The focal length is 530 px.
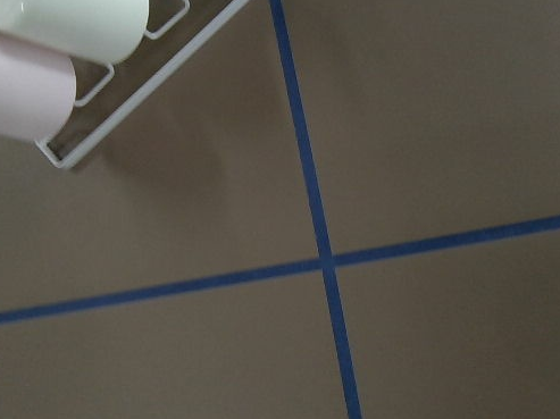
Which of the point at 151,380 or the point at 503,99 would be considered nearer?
the point at 503,99

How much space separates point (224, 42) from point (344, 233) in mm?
189

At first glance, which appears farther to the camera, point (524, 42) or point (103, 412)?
point (103, 412)

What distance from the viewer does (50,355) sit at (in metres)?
0.445

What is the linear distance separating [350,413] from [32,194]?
32.0 cm

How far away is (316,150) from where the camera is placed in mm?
421

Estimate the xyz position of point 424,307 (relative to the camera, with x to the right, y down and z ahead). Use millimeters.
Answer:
(108, 73, 400)

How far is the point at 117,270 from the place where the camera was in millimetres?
441

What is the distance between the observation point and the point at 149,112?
44.6 cm

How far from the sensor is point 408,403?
39.8cm

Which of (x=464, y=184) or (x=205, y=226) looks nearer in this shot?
(x=464, y=184)

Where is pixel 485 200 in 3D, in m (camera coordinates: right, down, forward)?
(0.154, -0.007, 0.398)

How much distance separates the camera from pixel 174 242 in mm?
434

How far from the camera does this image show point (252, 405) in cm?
41.5

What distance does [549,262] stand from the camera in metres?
0.388

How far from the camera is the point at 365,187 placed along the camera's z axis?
41.3 cm

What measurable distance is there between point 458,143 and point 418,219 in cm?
6.6

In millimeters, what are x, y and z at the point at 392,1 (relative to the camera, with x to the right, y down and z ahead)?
(91, -168, 421)

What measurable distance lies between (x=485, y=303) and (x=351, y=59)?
214 mm

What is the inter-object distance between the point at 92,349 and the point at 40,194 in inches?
5.50

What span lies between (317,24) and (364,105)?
7.9 cm
